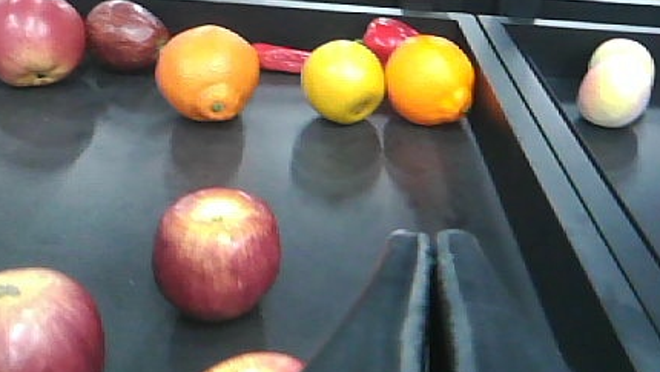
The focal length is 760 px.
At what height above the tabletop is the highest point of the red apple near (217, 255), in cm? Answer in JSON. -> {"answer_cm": 7.6}
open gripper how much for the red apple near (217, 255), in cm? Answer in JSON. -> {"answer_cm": 7.5}
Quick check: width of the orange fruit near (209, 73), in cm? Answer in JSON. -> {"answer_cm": 9.4}
